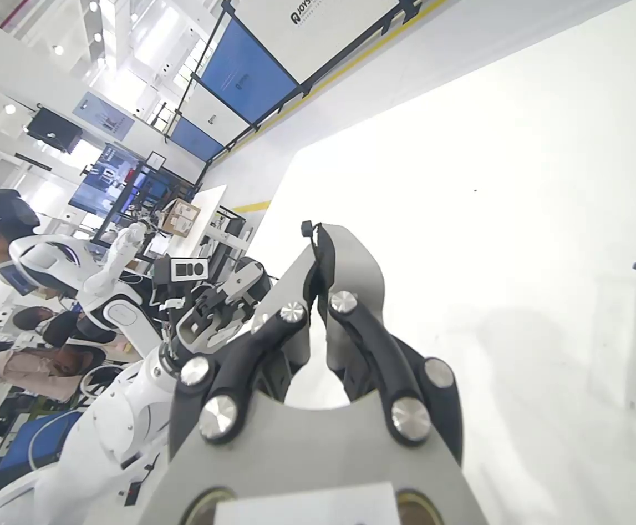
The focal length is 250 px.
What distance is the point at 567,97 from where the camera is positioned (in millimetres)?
242

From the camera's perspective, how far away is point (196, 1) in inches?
146.12

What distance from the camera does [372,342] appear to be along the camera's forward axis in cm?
7.7

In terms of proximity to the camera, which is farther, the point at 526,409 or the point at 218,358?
the point at 526,409

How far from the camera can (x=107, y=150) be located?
344.1 centimetres

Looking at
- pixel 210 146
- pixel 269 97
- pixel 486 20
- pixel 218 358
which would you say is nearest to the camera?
pixel 218 358

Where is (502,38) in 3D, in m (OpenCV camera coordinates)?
(0.908, -1.107, 1.057)

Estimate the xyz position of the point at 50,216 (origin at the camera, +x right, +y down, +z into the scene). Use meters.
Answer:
(-3.761, -0.687, 3.739)

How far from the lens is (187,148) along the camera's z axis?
13.785ft

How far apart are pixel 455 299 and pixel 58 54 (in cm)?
596.3

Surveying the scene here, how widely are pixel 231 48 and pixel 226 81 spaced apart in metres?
0.43

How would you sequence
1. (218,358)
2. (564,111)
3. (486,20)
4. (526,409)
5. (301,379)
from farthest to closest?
(486,20) > (301,379) > (564,111) > (526,409) > (218,358)

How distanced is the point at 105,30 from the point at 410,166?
597.5 cm

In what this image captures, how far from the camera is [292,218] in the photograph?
60.7cm

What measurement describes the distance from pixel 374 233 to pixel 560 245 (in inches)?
8.94

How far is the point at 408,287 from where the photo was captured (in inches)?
12.37

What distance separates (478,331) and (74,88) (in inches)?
189.08

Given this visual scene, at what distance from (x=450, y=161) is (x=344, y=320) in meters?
0.35

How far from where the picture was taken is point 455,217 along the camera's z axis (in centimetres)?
29.7

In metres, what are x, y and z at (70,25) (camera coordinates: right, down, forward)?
(-3.502, -3.389, 3.453)

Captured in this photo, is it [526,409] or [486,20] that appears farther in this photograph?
[486,20]

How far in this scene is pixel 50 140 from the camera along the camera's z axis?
307.8 cm

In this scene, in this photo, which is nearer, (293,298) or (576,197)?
(293,298)
